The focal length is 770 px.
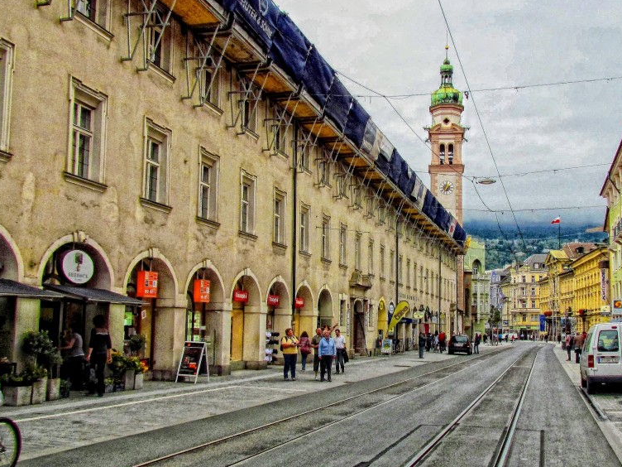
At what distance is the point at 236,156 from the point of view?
2826 cm

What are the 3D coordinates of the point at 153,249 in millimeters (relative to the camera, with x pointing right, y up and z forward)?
(-4397, -444, 22230)

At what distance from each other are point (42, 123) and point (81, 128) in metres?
1.96

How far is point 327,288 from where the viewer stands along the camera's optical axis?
39078 mm

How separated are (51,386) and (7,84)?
21.0ft

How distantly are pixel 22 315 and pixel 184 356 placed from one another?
682 centimetres

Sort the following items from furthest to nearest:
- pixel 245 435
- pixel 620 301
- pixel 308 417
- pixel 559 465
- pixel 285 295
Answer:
pixel 620 301 > pixel 285 295 > pixel 308 417 > pixel 245 435 > pixel 559 465

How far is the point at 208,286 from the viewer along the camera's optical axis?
25767 mm

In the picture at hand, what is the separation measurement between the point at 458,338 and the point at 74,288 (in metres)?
42.7

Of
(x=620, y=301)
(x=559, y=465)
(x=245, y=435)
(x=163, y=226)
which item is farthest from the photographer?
(x=620, y=301)

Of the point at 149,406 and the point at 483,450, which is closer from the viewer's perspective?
the point at 483,450

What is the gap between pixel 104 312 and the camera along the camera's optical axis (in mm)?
20340

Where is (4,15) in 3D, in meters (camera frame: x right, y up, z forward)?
(-6.33, 4.53, 16.55)

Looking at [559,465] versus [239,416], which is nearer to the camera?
[559,465]

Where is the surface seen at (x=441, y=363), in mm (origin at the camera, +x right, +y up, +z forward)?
(6860, -6846, 40389)

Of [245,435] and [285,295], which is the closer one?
[245,435]

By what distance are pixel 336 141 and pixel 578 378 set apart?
16.9 meters

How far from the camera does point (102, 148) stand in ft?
65.8

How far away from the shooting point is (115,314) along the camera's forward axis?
20092mm

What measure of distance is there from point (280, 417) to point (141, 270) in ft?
27.8

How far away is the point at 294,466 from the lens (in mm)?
9775

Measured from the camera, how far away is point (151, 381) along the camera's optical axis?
75.7 ft

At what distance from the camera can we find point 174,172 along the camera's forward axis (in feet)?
78.0
